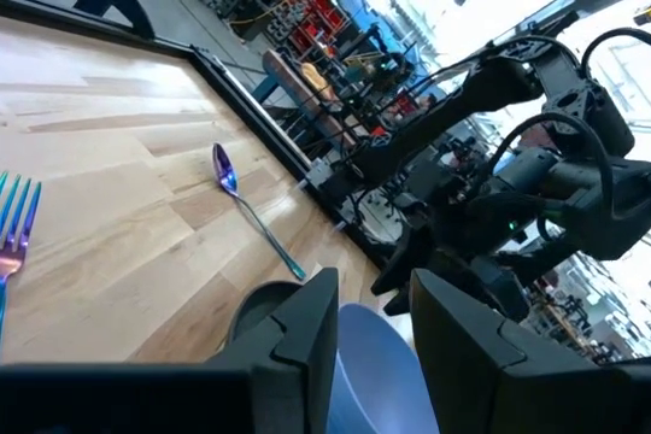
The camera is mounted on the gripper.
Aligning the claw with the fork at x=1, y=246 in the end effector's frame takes 21.4 cm left and 3.7 cm down.
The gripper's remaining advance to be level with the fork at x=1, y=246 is 11.2 cm.
